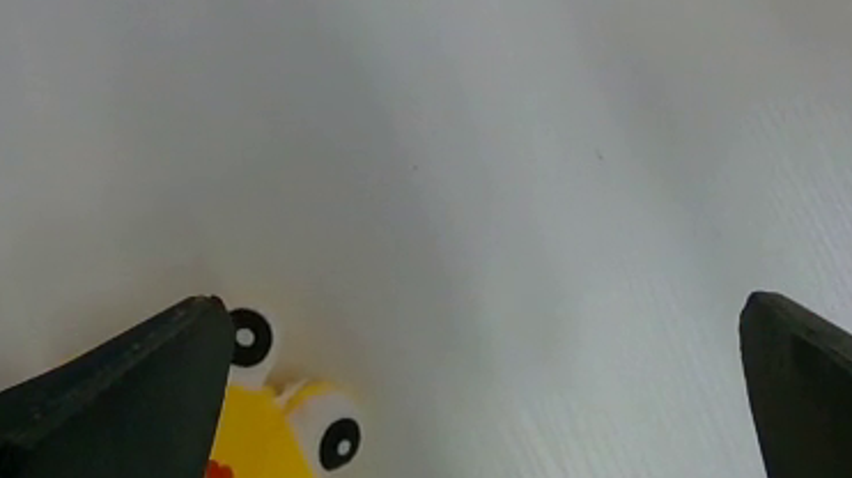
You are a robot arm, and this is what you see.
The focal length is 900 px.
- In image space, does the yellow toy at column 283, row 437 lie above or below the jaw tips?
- The yellow toy at column 283, row 437 appears below the jaw tips in the 2D image.
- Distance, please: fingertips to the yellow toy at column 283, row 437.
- Looks like 0.236 meters.
